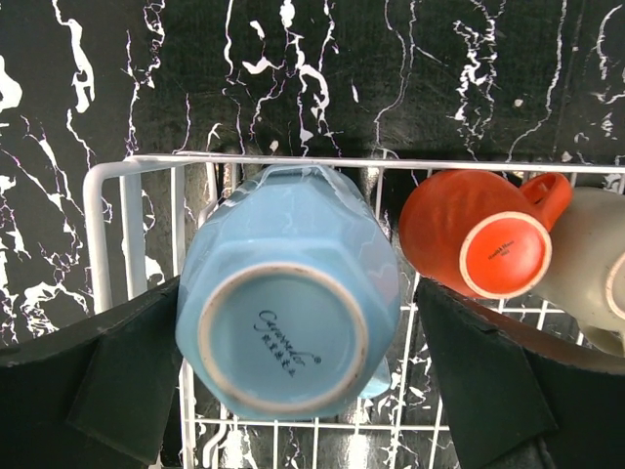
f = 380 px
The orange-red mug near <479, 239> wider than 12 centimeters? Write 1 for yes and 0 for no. 0
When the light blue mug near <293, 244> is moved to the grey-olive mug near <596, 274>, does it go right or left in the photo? Right
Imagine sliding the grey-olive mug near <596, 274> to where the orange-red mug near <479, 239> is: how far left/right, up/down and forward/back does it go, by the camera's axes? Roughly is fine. Left by 5 centimeters; up by 1 centimeter; back by 1 centimeter
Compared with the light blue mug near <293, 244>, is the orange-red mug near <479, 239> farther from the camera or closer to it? Farther
